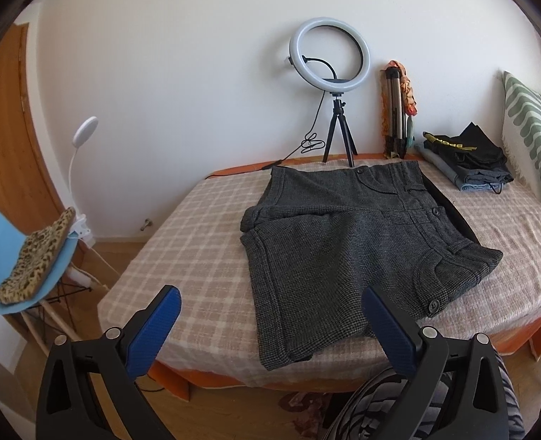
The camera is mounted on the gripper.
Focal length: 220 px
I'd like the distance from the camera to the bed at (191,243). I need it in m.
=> about 0.428 metres
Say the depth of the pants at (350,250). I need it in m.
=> about 0.269 metres
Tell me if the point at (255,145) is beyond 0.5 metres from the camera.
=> yes
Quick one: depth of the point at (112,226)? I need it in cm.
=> about 116.5 centimetres
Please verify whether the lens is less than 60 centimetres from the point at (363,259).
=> yes
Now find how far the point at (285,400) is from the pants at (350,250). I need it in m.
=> about 0.468 metres
